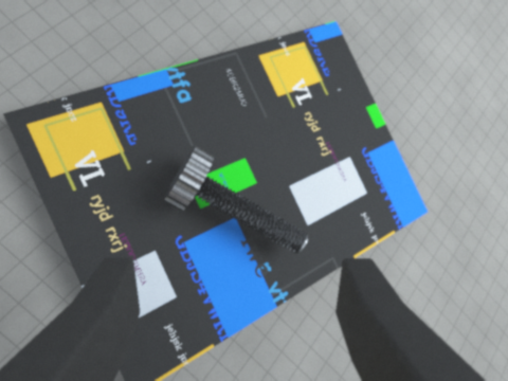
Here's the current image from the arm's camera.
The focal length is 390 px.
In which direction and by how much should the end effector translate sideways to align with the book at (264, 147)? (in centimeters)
Looks like 1.4 cm right.
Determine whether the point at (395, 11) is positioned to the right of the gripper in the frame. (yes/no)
Yes
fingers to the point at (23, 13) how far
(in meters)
Distance is 0.173 m.
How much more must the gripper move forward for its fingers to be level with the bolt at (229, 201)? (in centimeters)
6.4 cm more.
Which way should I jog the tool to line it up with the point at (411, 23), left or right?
Pretty sure it's right.
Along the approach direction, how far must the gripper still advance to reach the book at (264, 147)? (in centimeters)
That'd be 10.5 cm.
